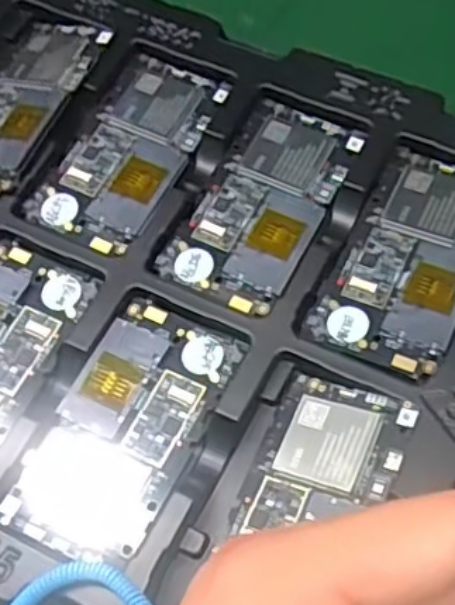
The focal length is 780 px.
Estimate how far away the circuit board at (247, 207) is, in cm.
41.8
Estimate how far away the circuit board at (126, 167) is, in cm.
43.6
